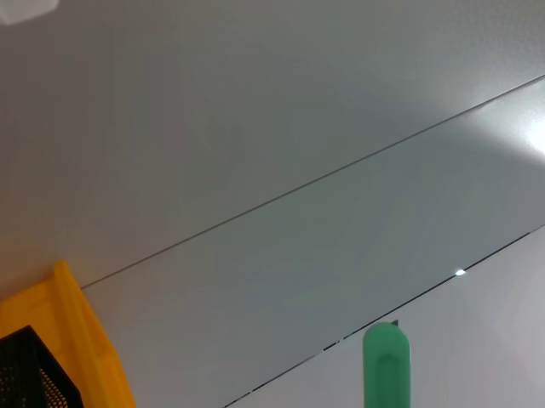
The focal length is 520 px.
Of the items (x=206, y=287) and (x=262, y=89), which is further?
(x=206, y=287)

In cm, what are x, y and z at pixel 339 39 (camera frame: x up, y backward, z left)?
(14.7, -46.0, -6.4)

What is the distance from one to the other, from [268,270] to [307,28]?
0.30 meters

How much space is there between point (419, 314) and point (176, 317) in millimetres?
485

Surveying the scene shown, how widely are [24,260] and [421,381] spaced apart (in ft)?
2.09

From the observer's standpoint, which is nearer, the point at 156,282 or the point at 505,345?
the point at 156,282

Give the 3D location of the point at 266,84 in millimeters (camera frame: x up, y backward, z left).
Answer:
(106, -451, 1)

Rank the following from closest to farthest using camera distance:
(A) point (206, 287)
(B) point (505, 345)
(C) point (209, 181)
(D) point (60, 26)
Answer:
(D) point (60, 26), (C) point (209, 181), (A) point (206, 287), (B) point (505, 345)

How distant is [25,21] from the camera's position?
32.9 cm

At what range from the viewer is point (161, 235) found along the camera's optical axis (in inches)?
19.90

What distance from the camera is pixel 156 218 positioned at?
488 millimetres

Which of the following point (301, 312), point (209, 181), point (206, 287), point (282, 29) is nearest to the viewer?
point (282, 29)

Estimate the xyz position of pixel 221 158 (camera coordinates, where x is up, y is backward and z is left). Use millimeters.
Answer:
(44, -481, 42)

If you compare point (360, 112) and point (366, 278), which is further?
point (366, 278)

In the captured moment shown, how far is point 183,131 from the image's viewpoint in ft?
1.44

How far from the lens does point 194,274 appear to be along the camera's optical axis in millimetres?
569

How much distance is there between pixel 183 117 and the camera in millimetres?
431

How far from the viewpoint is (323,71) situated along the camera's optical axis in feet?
1.56

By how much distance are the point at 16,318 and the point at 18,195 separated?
0.10 metres

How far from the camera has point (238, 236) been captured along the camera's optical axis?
56.5 cm

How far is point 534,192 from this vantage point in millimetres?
877

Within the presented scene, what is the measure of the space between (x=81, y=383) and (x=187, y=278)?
0.706ft

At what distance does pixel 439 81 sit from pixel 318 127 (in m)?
0.15
